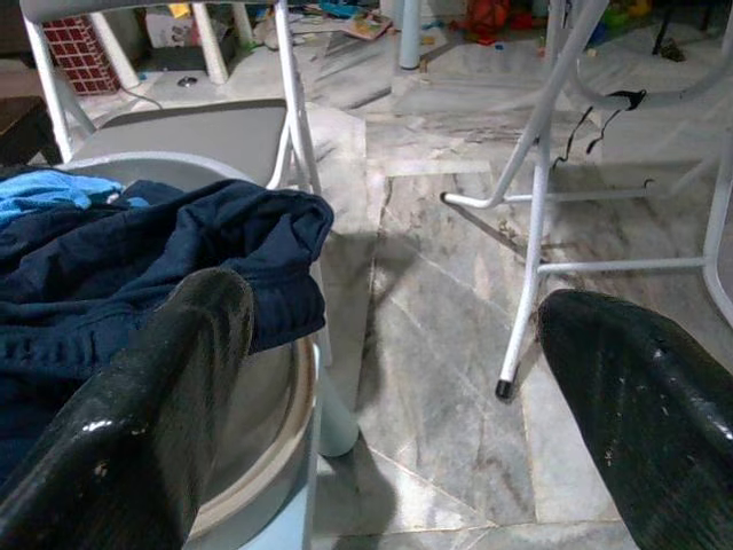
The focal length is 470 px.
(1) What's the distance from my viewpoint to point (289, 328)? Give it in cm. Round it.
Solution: 28 cm.
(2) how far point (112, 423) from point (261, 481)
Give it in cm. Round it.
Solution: 32 cm.
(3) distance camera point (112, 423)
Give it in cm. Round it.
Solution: 6 cm.
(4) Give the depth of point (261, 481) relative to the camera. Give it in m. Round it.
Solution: 0.35 m.
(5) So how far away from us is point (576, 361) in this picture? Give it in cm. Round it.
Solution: 9 cm.
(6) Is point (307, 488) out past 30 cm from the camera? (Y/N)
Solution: Y.
